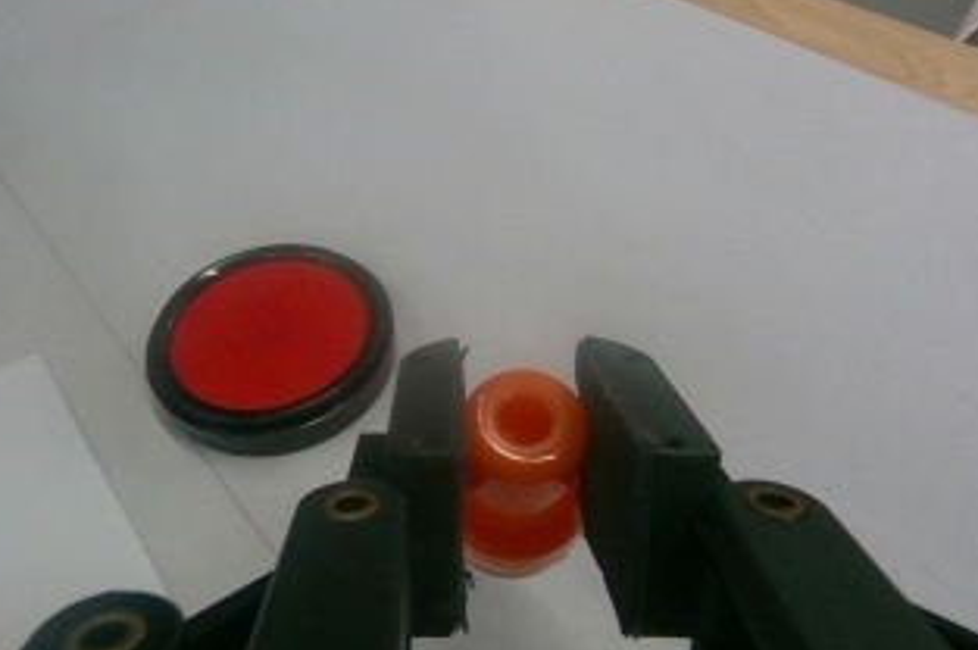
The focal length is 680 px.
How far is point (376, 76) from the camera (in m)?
0.294
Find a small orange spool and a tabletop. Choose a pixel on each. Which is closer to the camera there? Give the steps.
Small orange spool: pixel (520, 470), depth ≈ 9.3 cm
Tabletop: pixel (801, 204), depth ≈ 23.4 cm
Depths: 9.3 < 23.4
Closer to the camera: small orange spool
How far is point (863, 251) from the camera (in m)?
0.219
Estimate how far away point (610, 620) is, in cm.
15.1
